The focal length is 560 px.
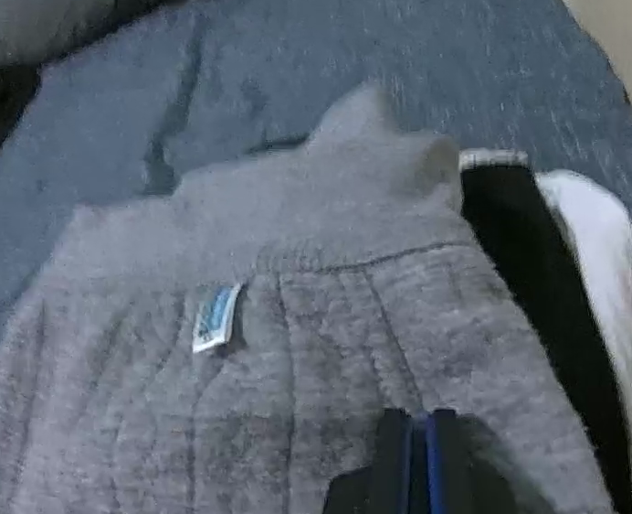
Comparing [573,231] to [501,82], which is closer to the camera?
[573,231]

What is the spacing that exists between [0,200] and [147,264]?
2.052ft

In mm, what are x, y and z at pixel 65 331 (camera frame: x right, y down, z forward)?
(-93, 25, 191)

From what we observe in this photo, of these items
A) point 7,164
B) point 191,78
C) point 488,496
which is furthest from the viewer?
point 7,164

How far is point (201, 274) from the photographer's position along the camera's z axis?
0.175m

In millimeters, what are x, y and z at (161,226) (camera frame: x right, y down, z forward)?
(-58, -12, 205)

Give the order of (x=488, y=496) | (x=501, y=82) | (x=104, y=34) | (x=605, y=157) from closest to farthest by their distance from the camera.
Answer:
(x=488, y=496), (x=605, y=157), (x=501, y=82), (x=104, y=34)

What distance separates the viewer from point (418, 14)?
511mm

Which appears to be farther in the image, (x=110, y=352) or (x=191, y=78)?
(x=191, y=78)

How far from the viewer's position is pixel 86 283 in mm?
202

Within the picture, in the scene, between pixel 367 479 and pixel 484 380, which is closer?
pixel 367 479

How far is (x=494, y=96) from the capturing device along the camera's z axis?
1.310 feet

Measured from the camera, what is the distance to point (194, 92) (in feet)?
2.039

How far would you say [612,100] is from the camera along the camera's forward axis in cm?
34.1

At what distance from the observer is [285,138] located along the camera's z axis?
1.605 ft

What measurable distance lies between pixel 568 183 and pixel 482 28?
0.297m

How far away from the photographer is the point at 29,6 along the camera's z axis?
2.691 ft

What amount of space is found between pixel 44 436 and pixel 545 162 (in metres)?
0.322

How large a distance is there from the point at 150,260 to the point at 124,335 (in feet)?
0.101

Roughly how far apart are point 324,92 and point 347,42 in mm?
77

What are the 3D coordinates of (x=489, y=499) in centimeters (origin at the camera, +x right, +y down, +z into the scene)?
(2.9, 4.2, 8.8)

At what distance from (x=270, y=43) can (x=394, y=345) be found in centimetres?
55.2

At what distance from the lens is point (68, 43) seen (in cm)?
84.7
